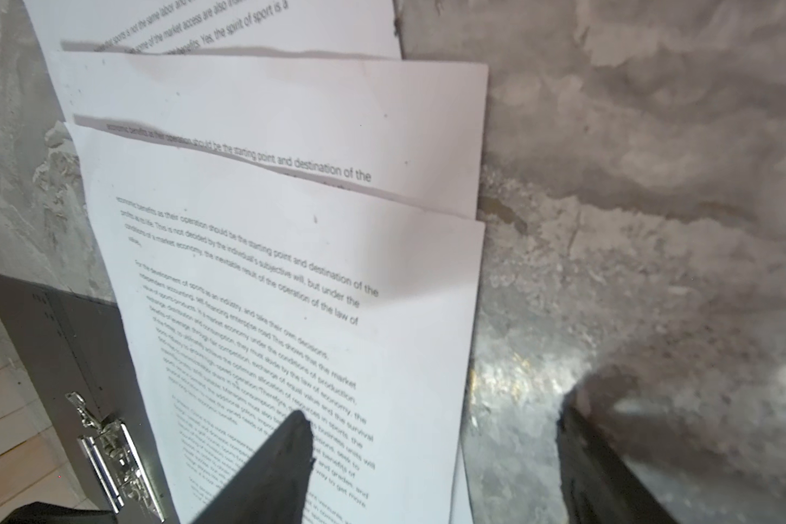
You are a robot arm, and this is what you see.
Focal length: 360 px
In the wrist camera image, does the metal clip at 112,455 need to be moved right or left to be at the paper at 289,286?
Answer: right
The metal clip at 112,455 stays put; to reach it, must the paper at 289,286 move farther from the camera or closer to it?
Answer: farther
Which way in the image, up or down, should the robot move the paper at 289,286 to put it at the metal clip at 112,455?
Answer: down
